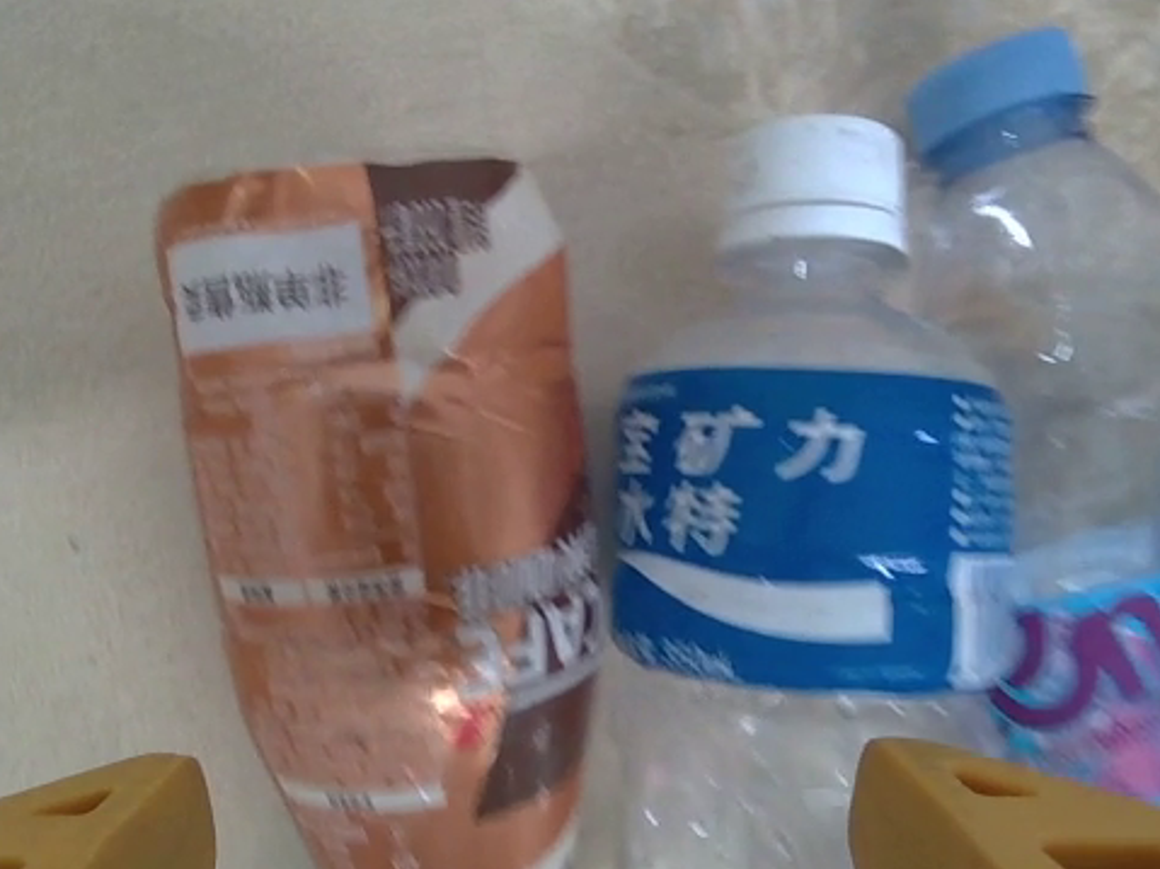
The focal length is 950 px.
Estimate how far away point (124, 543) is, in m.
0.169
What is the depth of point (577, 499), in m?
0.134
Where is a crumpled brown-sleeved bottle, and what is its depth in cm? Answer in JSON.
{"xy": [393, 596], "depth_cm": 12.1}
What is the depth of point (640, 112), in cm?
19.2
